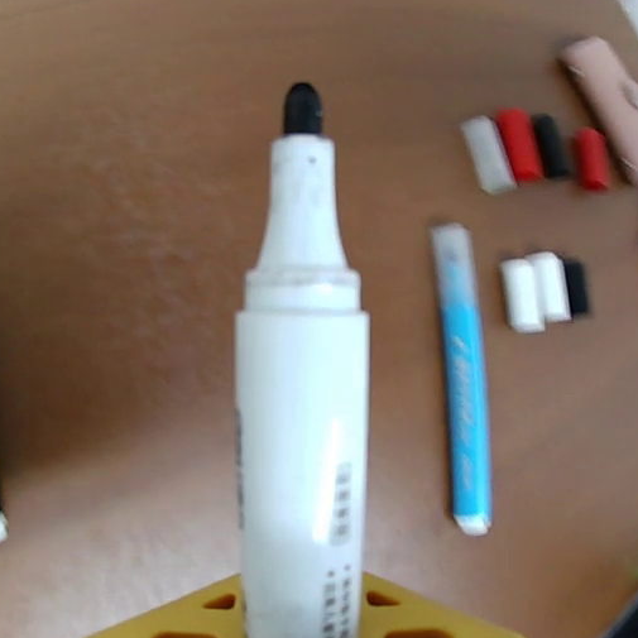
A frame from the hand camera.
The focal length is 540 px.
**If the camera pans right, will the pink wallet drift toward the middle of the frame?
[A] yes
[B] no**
A

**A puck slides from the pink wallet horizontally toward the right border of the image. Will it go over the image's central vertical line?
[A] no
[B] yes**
A

